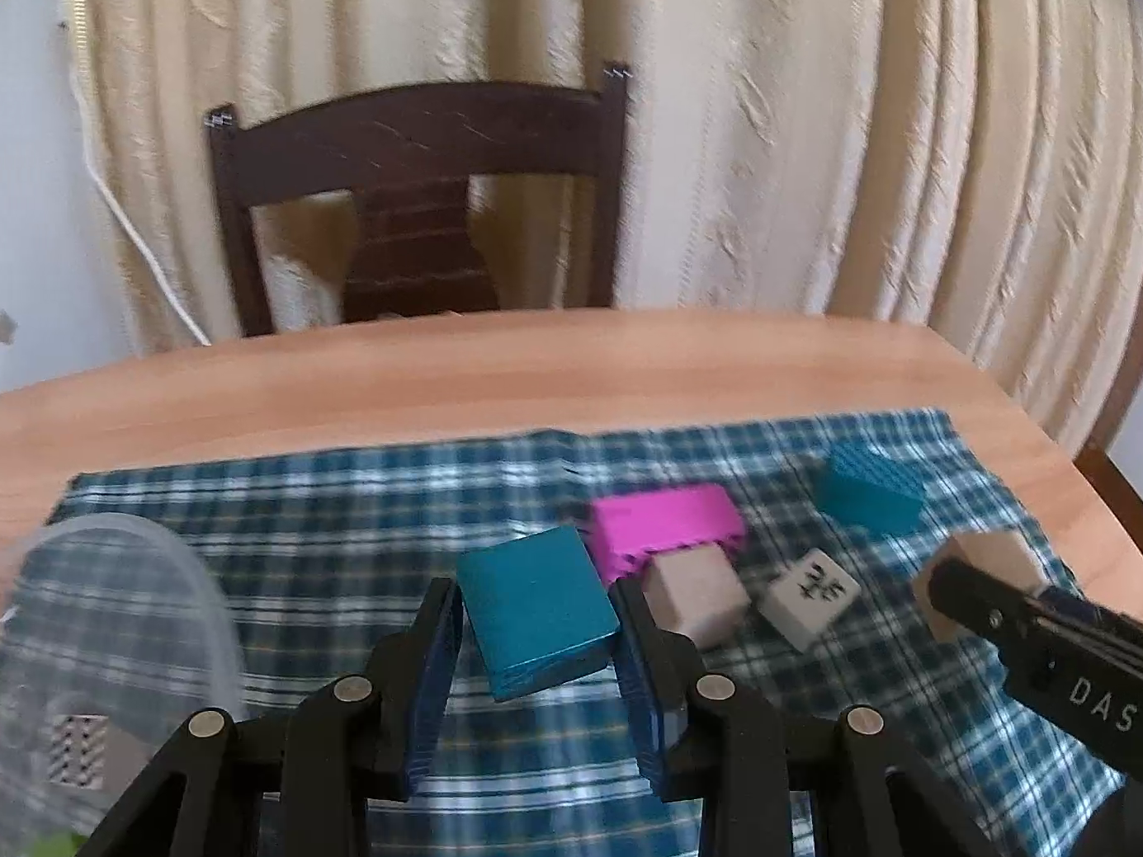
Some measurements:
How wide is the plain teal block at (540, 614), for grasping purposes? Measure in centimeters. 3.0 centimeters
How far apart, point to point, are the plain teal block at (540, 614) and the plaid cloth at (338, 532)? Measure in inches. 6.0 inches
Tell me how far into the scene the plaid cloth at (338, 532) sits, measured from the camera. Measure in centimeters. 22.5 centimeters
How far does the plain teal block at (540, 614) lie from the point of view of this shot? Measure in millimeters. 104 millimeters
